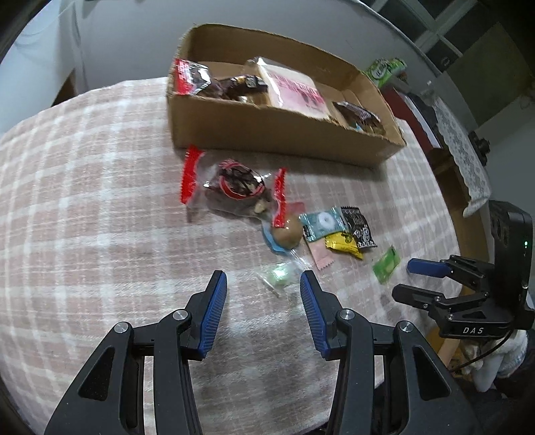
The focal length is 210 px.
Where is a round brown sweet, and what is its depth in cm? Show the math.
Location: (288, 236)
Opposite edges: (276, 242), (301, 223)
Apparent size = √((301 − 276)² + (242 − 223)²) = 31 px
Real size ≈ 2.5 cm
Distance = focal length × real size / apparent size = 210 × 2.5 / 31 = 16.9 cm
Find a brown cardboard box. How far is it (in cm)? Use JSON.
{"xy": [207, 122], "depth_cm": 13.9}
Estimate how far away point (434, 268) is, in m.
0.178
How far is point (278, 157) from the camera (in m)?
0.199
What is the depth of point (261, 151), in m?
0.192
